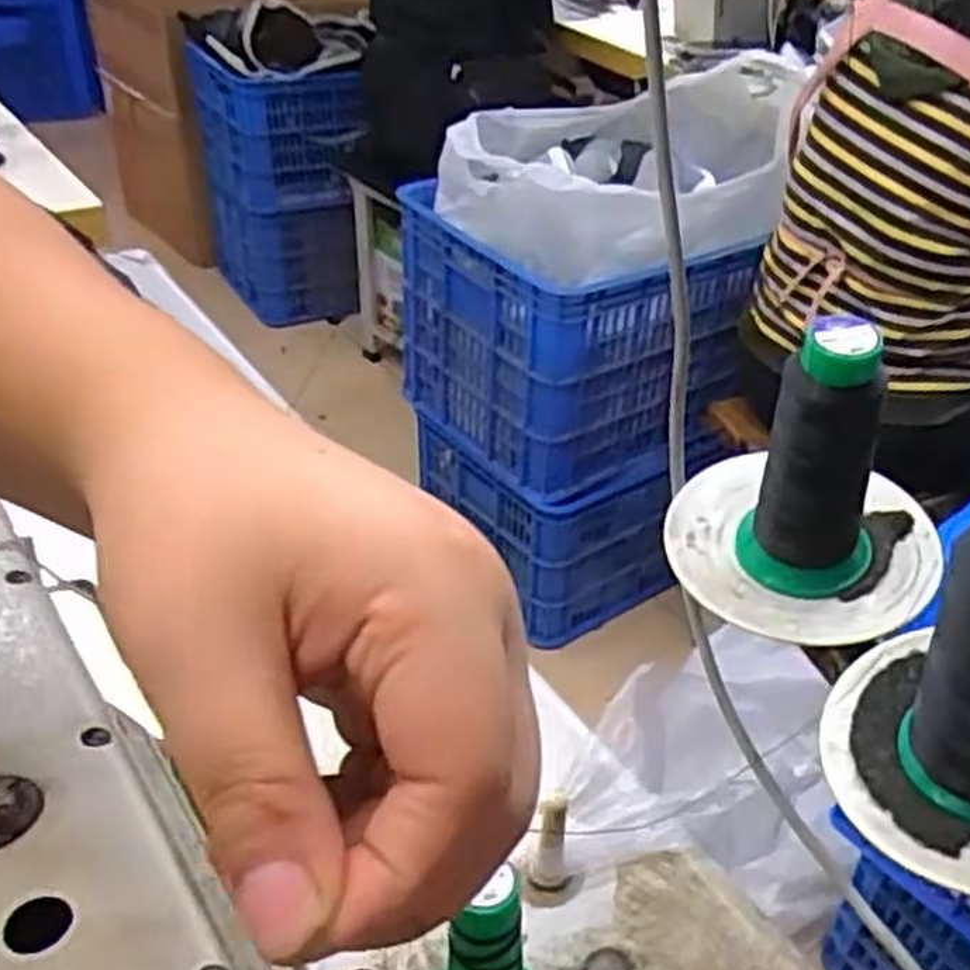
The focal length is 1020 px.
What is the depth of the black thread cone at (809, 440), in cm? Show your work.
Opposite edges: (820, 318), (800, 598)
Actual size: about 12.2 cm
Size in pixels = sqrt((820 - 800)^2 + (598 - 318)^2) = 281 px
Depth = focal length * actual size / size in pixels = 1020 * 12.2 / 281 = 44.3 cm
